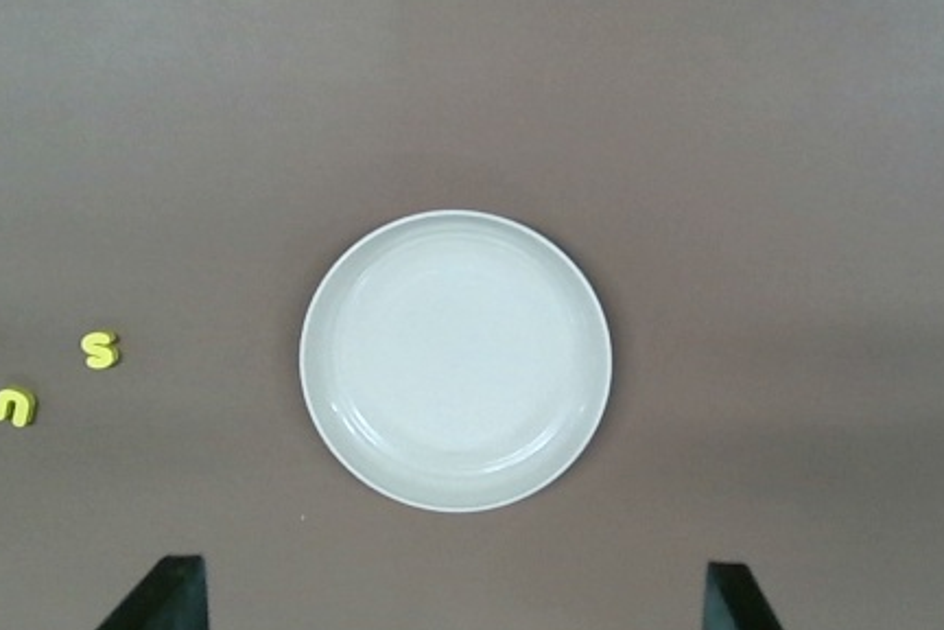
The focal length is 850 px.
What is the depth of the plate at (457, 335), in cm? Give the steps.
Real size ≈ 19.8 cm
Opposite edges: (300, 360), (610, 360)
Apparent size = 610 - 300 = 310 px
Depth = focal length × real size / apparent size = 850 × 19.8 / 310 = 54.3 cm
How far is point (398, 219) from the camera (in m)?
0.548
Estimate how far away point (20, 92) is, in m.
0.539
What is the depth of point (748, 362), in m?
0.560
